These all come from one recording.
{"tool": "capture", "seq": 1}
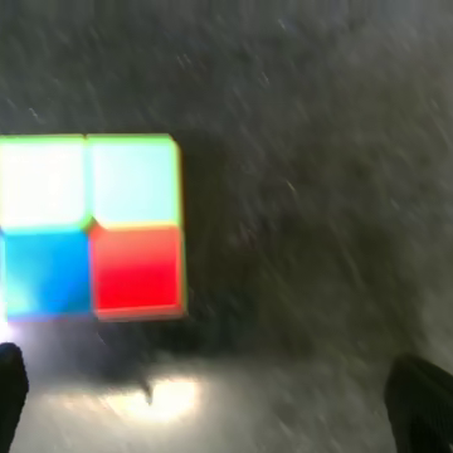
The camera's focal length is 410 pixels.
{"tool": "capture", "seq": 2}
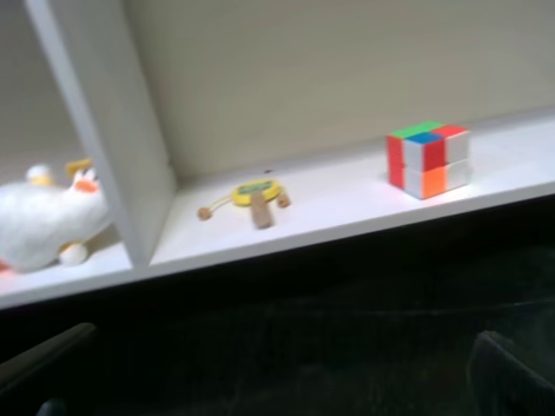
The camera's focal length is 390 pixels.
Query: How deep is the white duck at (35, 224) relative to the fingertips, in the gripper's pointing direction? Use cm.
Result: Approximately 19.5 centimeters.
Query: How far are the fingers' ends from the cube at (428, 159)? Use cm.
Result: Approximately 24.8 centimeters.
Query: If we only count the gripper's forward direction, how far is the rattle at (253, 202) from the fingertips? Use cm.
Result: Approximately 24.7 centimeters.
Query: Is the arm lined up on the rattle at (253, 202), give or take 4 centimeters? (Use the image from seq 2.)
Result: No.
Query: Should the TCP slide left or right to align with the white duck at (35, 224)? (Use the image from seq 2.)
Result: Left.
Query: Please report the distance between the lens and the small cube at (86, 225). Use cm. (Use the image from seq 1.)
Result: Approximately 11.8 centimeters.
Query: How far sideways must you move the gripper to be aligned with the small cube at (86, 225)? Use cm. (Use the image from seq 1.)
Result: 3.5 centimeters to the left.
